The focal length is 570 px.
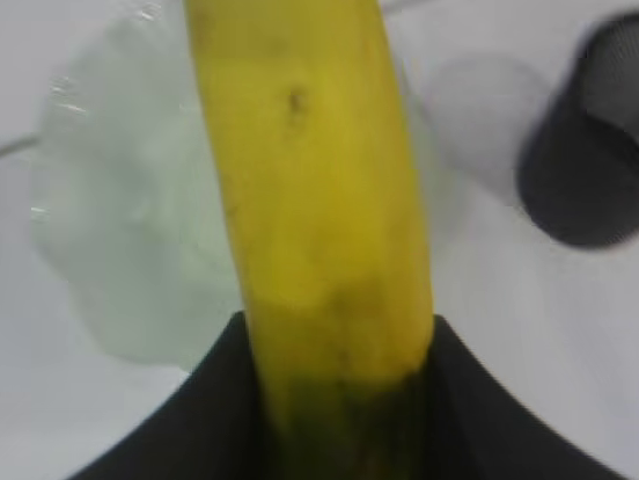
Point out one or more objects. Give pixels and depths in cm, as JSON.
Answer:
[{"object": "plate", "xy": [120, 226], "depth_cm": 35.0}, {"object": "banana", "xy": [306, 155], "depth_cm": 8.3}]

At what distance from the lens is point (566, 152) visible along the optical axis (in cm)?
28.5

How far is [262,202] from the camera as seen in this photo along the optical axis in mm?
85

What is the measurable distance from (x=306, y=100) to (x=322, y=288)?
28 mm

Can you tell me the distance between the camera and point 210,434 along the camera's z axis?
0.078 m

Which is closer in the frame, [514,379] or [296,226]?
[296,226]

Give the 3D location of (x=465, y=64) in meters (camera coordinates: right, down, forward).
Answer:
(0.098, -0.117, 0.373)

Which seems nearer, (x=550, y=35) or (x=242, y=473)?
(x=242, y=473)

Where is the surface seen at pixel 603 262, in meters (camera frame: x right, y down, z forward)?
(0.167, 0.013, 0.336)

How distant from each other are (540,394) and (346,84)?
28.3cm

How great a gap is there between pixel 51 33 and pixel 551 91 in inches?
13.35

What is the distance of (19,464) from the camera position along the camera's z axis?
31.7 centimetres

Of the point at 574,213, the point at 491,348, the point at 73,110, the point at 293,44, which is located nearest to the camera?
the point at 293,44

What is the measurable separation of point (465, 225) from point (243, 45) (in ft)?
0.927

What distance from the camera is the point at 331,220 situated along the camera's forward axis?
8.5cm

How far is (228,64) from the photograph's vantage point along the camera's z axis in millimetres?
82

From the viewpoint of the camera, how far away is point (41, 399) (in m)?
0.326

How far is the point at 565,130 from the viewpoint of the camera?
0.927ft
